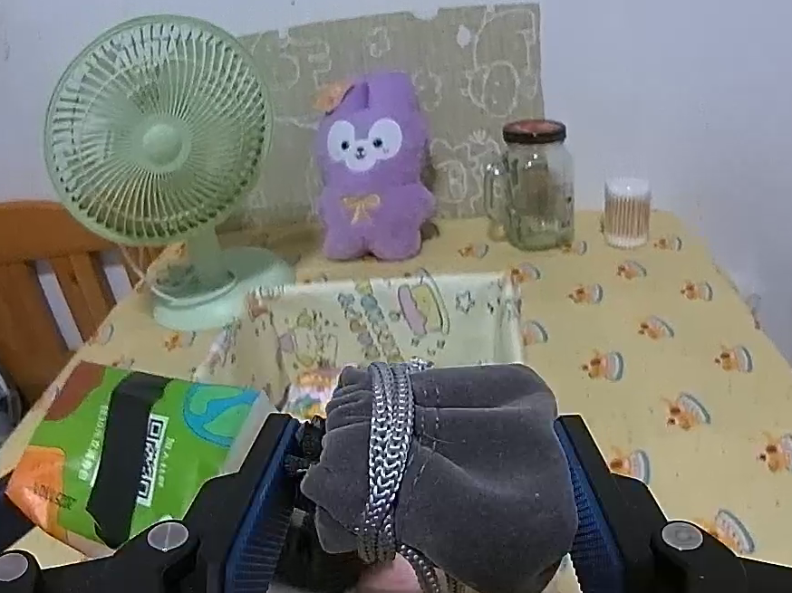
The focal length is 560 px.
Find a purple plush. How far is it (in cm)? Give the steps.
Pixel: (375, 203)
Endpoints: (320, 168), (423, 165)
Size in pixels = sqrt((423 - 320)^2 + (168 - 165)^2) = 103 px
Physical size: about 12.1 cm
Distance = focal length * physical size / size in pixels = 560 * 12.1 / 103 = 65.8 cm
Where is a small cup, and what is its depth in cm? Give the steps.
Pixel: (627, 195)
Endpoints: (624, 247), (629, 177)
Size in pixels = sqrt((629 - 624)^2 + (247 - 177)^2) = 70 px
Physical size: about 8.2 cm
Distance = focal length * physical size / size in pixels = 560 * 8.2 / 70 = 65.6 cm
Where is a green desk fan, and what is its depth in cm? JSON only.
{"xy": [159, 121], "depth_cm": 42.1}
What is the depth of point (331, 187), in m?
0.648
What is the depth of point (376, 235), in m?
0.643
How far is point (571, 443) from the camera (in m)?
0.102
